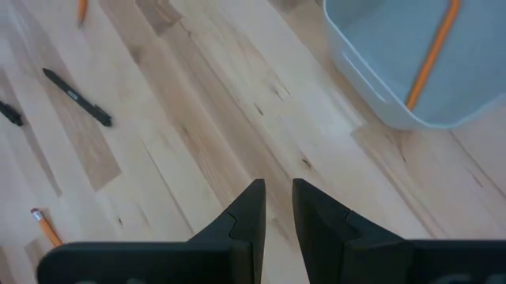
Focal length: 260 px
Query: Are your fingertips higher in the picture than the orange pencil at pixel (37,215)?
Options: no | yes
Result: yes
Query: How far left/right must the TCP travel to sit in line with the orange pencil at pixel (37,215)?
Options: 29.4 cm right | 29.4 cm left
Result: 29.4 cm left
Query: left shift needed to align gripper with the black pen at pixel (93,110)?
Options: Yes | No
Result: Yes
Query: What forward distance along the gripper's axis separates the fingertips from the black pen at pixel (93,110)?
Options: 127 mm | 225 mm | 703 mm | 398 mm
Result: 225 mm
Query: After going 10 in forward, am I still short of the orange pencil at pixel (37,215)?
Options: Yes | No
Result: No
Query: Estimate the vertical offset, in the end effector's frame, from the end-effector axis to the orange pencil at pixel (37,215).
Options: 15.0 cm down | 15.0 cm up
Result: 15.0 cm down
